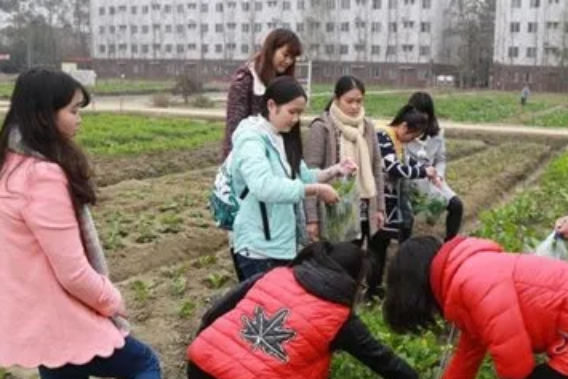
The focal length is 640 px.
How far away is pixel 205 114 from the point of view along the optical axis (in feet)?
80.1

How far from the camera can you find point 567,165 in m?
11.5

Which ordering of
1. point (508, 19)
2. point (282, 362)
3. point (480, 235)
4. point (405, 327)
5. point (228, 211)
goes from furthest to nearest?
point (508, 19)
point (480, 235)
point (228, 211)
point (282, 362)
point (405, 327)

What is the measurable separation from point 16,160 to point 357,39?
66.6m

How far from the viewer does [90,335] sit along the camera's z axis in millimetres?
2670

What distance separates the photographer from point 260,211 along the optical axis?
390 centimetres

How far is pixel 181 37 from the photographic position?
249ft

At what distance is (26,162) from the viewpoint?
100 inches

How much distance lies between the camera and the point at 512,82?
187 feet

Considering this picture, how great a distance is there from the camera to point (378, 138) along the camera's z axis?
5424 mm

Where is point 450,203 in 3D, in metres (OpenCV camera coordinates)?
(1.56, 0.14, 5.94)

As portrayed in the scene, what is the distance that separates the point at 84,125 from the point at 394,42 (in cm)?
5102

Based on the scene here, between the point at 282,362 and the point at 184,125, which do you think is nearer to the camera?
the point at 282,362

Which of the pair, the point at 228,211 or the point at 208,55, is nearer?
the point at 228,211

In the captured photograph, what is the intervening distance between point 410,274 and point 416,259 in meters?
0.06

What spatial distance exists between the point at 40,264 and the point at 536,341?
1921mm

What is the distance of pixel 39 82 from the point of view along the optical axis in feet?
8.36

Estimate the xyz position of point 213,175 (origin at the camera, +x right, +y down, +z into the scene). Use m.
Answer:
(-1.33, -0.28, 12.56)

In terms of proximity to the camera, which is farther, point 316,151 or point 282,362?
point 316,151

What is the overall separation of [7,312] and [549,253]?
251 cm

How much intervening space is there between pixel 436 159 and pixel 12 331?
4605 mm

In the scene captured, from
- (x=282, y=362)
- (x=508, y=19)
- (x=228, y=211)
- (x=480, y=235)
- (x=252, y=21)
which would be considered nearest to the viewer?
(x=282, y=362)

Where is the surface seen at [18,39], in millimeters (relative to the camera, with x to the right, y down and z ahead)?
(-28152, -16098, 71930)
